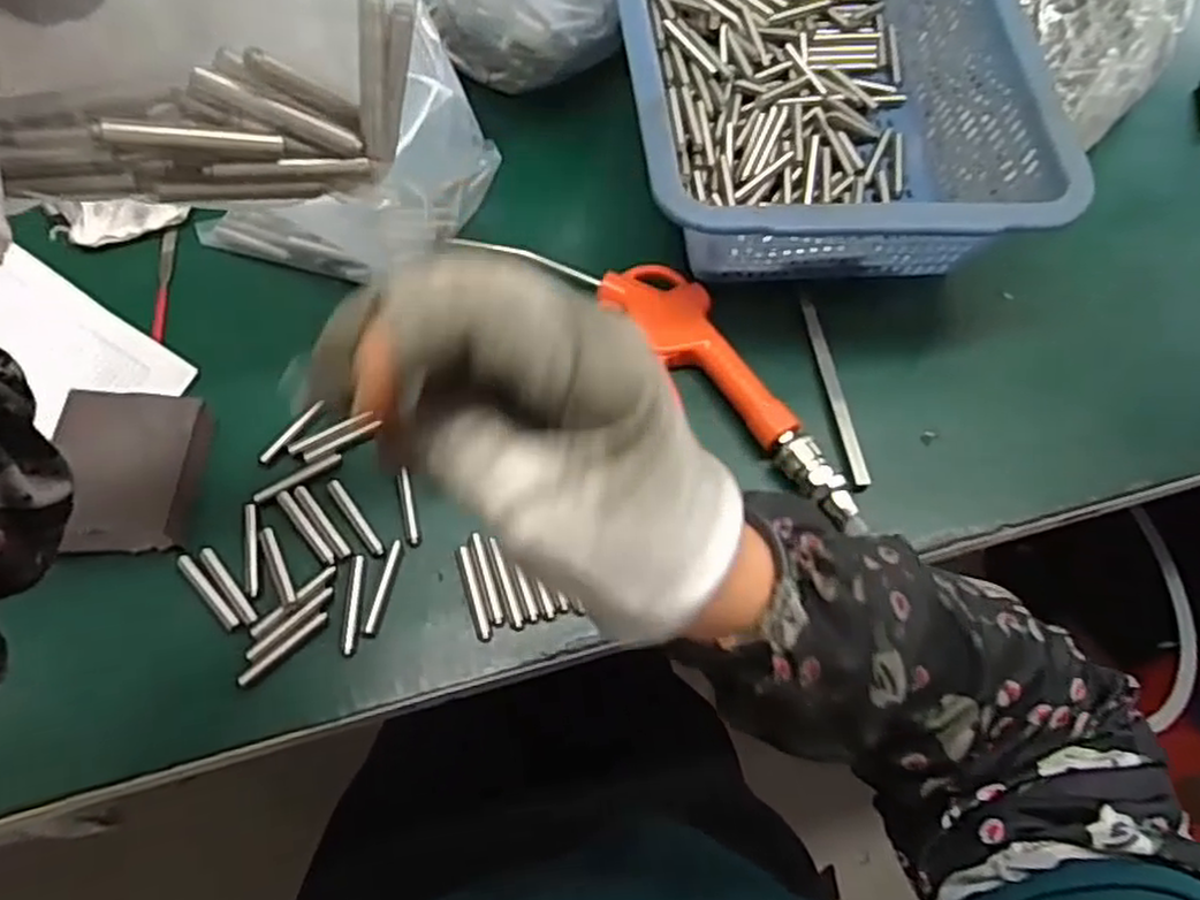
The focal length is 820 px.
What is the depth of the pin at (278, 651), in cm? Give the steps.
Opposite edges: (238, 687), (327, 613)
True span: about 5.5 cm
Apparent span = sqrt((327 - 238)^2 + (687 - 613)^2) = 116 px
Distance = focal length * true span / apparent span = 820 * 5.5 / 116 = 38.9 cm
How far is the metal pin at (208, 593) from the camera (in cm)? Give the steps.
Opposite edges: (178, 556), (236, 630)
True span: about 4.6 cm
Apparent span = sqrt((236 - 178)^2 + (630 - 556)^2) = 94 px
Distance = focal length * true span / apparent span = 820 * 4.6 / 94 = 40.1 cm
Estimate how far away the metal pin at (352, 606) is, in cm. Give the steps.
Opposite edges: (359, 554), (346, 656)
True span: about 5.0 cm
Apparent span = sqrt((359 - 346)^2 + (656 - 554)^2) = 103 px
Distance = focal length * true span / apparent span = 820 * 5.0 / 103 = 39.8 cm
